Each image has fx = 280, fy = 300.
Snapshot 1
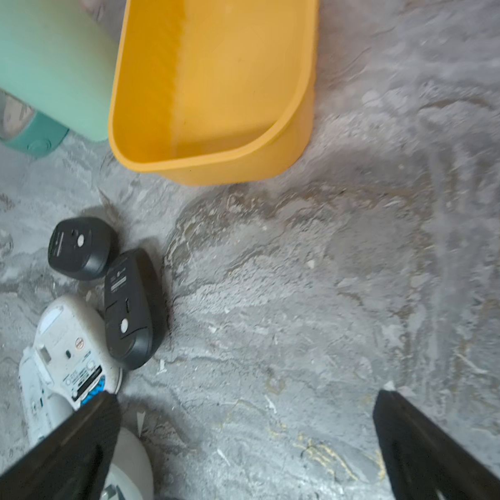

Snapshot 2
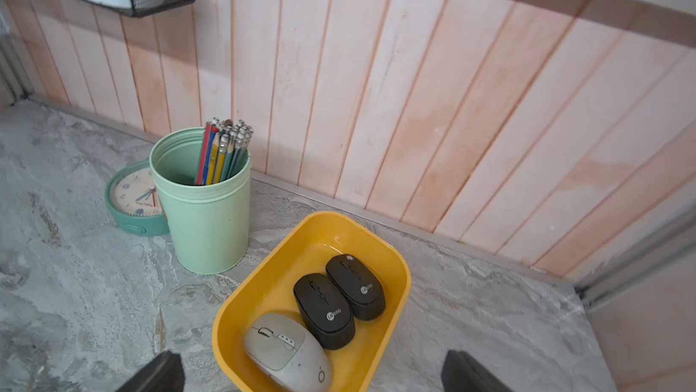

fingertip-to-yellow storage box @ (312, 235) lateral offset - Left by 8 mm
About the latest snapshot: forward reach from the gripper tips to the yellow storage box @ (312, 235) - 307 mm
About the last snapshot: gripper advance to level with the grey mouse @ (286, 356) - 143 mm
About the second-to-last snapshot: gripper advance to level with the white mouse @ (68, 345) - 128 mm
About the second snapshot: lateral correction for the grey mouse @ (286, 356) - Left
